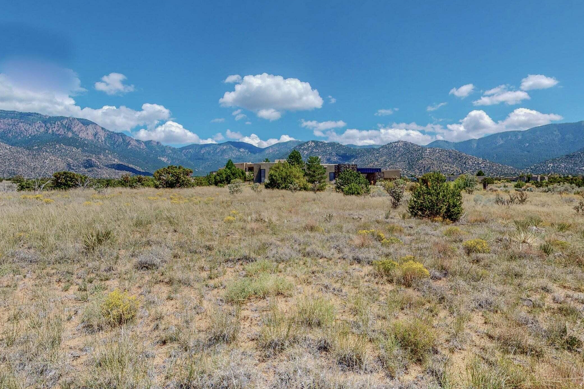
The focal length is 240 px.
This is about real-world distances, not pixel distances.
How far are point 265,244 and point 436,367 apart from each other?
4987mm

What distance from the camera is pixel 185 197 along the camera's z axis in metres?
15.6

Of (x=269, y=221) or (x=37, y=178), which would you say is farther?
(x=37, y=178)

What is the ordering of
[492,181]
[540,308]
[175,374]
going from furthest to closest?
[492,181], [540,308], [175,374]

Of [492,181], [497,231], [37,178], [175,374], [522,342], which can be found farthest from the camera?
[492,181]

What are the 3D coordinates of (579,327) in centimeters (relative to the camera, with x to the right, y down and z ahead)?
(411, 192, 382)

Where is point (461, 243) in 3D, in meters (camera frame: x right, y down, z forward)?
(5.07, 1.49, 7.77)

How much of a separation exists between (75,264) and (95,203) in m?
7.23

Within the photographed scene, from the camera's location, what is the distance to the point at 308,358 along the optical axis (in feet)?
9.83

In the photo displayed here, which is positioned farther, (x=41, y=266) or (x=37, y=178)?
(x=37, y=178)

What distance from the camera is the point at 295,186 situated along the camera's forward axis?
24.1m

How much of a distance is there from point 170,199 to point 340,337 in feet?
43.8

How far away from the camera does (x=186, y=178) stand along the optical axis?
2323cm

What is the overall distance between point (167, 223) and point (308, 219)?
18.0 ft

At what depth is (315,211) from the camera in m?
12.4

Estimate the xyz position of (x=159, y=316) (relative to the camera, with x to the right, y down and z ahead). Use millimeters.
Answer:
(-2038, 1857, 3635)

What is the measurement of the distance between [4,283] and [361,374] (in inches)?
247

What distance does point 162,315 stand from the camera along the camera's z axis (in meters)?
3.68

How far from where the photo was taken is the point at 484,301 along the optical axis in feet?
14.8

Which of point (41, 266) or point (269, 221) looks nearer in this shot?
point (41, 266)

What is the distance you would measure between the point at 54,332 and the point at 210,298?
205 centimetres

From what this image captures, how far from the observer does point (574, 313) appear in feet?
13.8

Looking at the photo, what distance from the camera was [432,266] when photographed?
19.7 feet
